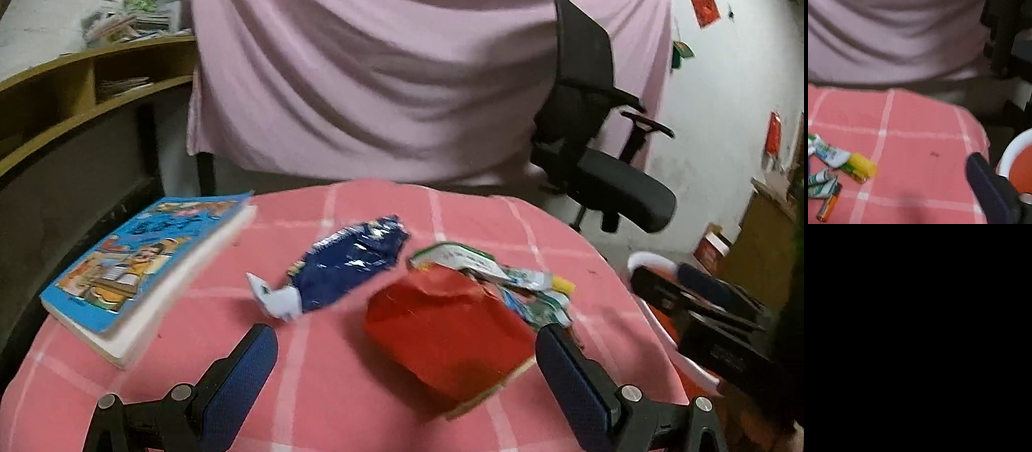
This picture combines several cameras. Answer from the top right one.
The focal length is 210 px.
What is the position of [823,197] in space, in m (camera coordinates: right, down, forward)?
(-0.081, 0.077, 0.161)

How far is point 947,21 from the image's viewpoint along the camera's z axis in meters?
0.904

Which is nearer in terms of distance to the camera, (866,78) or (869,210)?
(869,210)

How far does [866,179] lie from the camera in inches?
7.57

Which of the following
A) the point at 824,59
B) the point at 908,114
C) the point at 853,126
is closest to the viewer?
the point at 853,126

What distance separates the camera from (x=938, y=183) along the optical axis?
0.197m

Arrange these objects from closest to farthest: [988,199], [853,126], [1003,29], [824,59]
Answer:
[988,199] → [853,126] → [1003,29] → [824,59]

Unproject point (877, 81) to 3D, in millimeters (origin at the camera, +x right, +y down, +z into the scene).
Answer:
(-208, -152, 1016)

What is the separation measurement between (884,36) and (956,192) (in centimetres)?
86.2

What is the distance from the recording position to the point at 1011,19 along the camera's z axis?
1.645 ft

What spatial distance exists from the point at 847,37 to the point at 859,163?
2.818 ft

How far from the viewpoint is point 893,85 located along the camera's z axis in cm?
107.8

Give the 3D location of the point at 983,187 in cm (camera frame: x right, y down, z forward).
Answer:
(3.1, 3.5, 9.3)

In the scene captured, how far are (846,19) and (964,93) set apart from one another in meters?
0.722

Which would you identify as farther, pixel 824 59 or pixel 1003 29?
pixel 824 59

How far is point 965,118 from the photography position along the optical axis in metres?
0.309

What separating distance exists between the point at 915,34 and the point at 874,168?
83.4cm

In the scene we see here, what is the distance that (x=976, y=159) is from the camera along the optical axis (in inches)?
4.21

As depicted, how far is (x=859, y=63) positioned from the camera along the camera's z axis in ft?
3.186

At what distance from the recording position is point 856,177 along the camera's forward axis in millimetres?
192

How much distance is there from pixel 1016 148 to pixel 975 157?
7.55 inches

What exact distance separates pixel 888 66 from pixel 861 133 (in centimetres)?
77.2

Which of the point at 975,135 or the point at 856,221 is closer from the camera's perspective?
the point at 856,221
